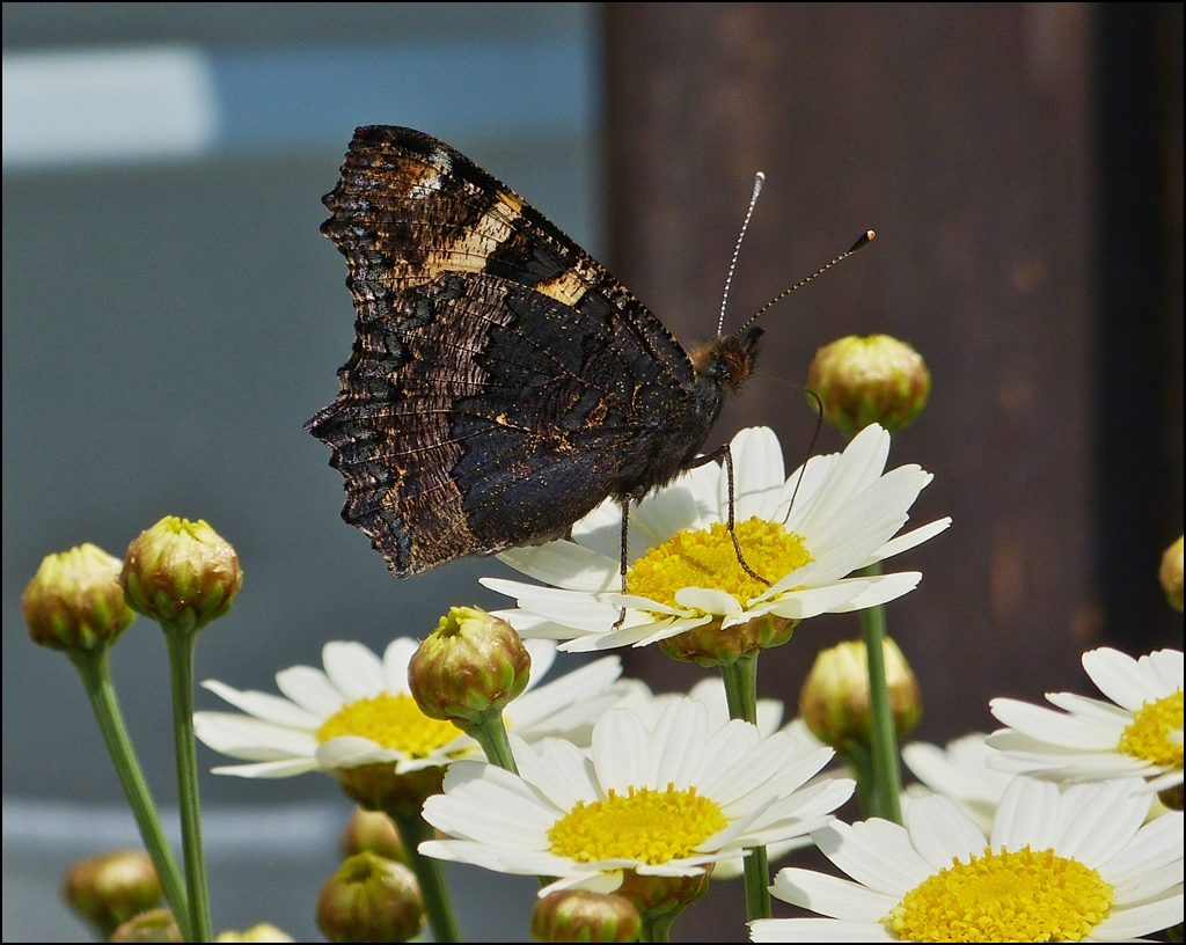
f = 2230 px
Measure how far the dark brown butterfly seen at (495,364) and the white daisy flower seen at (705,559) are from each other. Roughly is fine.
0.03 m.
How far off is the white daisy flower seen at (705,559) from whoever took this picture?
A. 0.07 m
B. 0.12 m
B
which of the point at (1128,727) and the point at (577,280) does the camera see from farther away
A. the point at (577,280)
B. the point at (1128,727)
A
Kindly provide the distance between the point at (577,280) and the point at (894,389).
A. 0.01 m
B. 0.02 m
B
